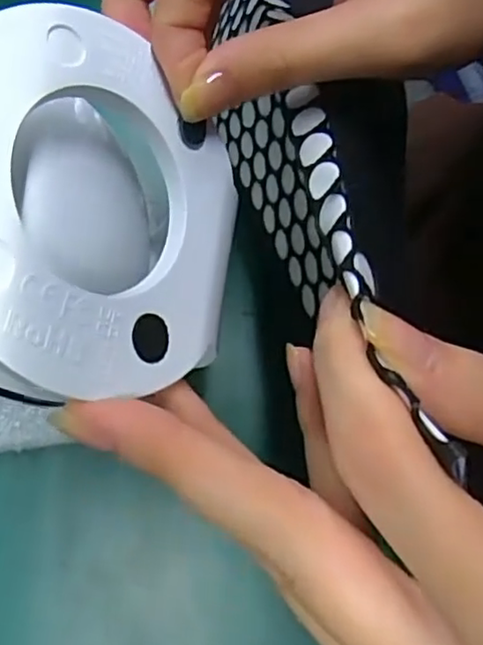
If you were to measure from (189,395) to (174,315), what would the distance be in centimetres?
1.7

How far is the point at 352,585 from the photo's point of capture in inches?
4.85

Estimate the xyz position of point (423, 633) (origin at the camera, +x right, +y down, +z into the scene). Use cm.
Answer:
(2.6, 4.5, 12.2)

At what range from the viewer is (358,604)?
4.83 inches

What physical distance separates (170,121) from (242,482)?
0.080 m

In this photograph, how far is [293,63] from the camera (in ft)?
0.454

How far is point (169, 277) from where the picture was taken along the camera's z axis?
14.1 centimetres

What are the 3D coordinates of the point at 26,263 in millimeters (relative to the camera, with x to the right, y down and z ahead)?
(-41, -11, 114)

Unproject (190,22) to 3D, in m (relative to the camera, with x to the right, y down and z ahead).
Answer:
(-0.011, -0.071, 0.136)

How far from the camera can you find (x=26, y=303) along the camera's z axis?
114 millimetres

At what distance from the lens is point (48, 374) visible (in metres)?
0.116

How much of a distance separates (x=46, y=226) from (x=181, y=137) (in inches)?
1.62

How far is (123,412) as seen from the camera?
0.407 feet

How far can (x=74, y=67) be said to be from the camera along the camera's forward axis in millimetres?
126

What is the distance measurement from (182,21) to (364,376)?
3.38 inches

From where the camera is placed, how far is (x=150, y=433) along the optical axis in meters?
0.124
